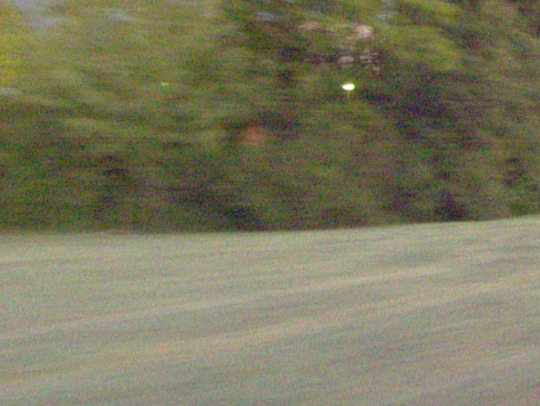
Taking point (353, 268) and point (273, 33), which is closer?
point (353, 268)

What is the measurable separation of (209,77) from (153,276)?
10.6m

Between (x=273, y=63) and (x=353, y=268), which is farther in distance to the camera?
(x=273, y=63)

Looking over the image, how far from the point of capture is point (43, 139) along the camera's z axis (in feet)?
63.3

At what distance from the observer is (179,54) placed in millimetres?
19365

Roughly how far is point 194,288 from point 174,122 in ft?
34.8

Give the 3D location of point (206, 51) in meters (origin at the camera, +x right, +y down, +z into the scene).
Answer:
(-1.57, -3.75, 21.01)

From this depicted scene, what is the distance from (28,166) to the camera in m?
18.1

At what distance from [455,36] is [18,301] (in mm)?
17228

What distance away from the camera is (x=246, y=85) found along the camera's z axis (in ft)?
62.5

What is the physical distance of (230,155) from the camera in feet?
69.1

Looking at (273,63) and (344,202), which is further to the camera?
(273,63)

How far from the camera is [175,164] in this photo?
1870 cm

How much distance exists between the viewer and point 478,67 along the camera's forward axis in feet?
67.6

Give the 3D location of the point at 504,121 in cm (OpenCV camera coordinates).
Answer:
(635, -210, 2080)

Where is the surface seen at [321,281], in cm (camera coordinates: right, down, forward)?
(58, 83, 883)

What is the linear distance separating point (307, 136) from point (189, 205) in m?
3.44

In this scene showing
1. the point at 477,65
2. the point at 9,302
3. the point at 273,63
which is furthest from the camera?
the point at 273,63

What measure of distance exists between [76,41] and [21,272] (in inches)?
423

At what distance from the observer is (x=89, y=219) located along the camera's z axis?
1935 cm

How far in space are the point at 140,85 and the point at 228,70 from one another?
2241 millimetres

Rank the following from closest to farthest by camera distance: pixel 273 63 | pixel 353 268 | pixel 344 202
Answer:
pixel 353 268 → pixel 344 202 → pixel 273 63

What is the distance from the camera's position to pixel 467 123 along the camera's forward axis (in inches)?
807
